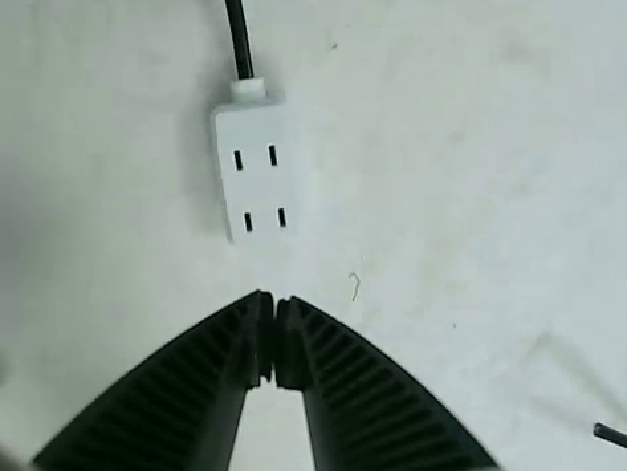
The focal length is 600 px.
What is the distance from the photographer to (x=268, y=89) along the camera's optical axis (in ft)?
0.756

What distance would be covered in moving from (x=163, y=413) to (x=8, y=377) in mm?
200

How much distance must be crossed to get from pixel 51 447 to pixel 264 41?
0.575ft

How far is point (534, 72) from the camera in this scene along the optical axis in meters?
0.232

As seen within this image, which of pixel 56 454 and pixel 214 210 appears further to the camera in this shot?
pixel 214 210

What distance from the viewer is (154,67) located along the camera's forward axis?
0.226 meters

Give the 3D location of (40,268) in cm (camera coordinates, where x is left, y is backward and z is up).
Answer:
(11.2, -24.5, -1.4)

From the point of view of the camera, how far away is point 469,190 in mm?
244

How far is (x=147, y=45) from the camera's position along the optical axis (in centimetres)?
22.4

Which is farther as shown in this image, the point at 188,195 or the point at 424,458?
the point at 188,195

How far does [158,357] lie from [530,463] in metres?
0.227

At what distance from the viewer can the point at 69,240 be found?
242 mm

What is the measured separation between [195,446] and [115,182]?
0.559 ft

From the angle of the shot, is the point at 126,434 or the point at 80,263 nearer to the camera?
the point at 126,434

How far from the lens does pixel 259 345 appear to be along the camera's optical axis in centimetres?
12.0

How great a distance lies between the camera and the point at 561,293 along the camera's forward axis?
0.843 ft

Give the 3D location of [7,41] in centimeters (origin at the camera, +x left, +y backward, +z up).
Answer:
(11.4, -22.0, 7.2)

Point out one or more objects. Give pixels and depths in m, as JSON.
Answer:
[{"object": "outlet socket", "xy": [255, 173], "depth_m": 0.235}, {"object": "desk", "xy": [509, 118], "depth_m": 0.237}]
